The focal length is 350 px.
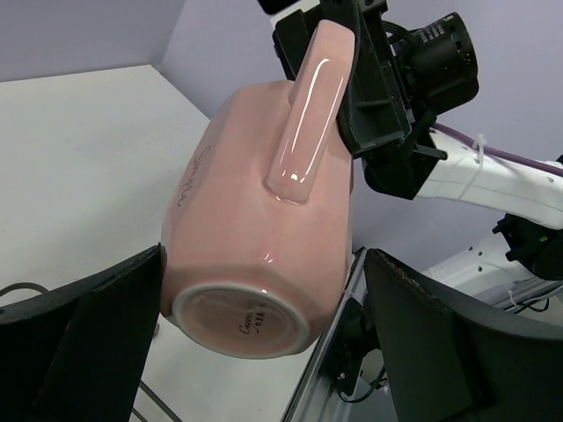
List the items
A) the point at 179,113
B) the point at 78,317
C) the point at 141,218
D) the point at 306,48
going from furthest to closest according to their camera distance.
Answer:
the point at 179,113 > the point at 141,218 > the point at 306,48 > the point at 78,317

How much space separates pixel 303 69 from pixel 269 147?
0.030 meters

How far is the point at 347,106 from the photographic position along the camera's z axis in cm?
16.6

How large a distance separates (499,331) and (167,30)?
0.937 metres

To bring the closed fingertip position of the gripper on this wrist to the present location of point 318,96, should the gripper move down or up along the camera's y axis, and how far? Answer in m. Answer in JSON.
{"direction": "up", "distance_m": 0.056}

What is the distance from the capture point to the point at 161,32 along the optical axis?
806 millimetres

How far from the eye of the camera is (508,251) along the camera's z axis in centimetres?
43.5

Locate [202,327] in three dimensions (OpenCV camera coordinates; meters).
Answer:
(-0.028, 0.041, 0.124)

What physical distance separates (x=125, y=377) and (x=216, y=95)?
2.774 ft

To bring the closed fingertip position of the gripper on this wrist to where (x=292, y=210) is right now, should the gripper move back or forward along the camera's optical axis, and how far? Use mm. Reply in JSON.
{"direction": "back", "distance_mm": 39}

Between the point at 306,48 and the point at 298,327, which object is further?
the point at 306,48

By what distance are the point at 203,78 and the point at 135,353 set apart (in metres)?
0.854

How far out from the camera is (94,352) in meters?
0.091

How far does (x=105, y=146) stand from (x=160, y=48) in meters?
0.374

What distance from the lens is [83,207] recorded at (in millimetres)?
518

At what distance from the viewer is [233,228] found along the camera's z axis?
0.346 feet

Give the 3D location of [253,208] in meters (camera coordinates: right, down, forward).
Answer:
(-0.008, -0.001, 0.108)

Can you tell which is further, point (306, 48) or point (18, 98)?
point (18, 98)

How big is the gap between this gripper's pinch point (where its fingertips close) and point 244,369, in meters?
0.421

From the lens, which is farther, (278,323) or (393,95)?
(393,95)

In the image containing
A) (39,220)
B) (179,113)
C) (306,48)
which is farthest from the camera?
(179,113)

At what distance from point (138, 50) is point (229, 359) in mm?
703

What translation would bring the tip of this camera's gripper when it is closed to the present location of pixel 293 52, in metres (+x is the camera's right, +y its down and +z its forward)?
(0.014, -0.121, 0.070)

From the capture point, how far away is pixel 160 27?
0.792 m

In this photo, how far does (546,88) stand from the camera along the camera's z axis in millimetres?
592

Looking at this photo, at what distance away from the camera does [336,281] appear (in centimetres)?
11.5

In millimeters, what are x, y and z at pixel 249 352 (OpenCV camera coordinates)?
(-12, 52, 130)
